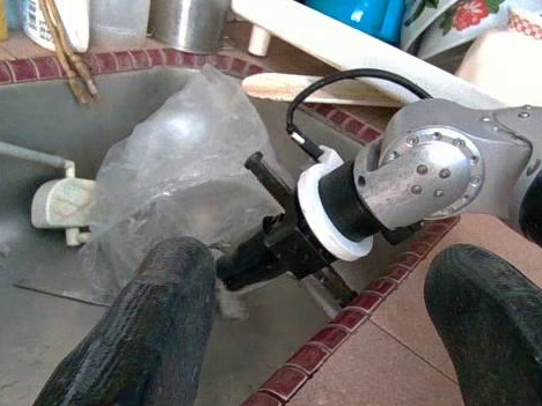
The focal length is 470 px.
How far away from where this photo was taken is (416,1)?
19.93 inches

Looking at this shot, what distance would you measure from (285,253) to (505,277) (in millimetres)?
206

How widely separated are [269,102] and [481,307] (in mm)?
431

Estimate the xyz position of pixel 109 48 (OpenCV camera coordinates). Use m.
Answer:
(-0.151, -0.145, 0.453)

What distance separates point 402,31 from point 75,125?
0.358 m

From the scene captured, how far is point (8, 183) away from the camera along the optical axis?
40.4cm

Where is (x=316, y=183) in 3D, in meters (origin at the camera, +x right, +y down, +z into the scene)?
(0.028, -0.012, 0.281)

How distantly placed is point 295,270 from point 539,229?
0.137 m

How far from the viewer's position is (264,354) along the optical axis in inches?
15.75

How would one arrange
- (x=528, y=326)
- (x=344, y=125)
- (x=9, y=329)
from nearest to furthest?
(x=528, y=326) → (x=9, y=329) → (x=344, y=125)

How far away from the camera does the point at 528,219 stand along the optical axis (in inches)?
8.54

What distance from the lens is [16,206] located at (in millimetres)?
420

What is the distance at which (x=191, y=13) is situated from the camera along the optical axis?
0.491 meters

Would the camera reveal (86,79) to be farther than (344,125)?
No

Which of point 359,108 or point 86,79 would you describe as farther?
point 359,108

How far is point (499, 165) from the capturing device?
222 millimetres

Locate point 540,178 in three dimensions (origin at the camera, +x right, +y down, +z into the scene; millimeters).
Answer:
(123, -11, 208)

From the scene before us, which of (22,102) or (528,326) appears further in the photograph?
(22,102)

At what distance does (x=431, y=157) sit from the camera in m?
0.228

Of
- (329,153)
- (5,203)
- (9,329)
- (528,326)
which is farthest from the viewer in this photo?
(5,203)

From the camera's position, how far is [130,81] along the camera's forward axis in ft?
1.520

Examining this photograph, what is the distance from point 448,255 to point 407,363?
5.62 inches
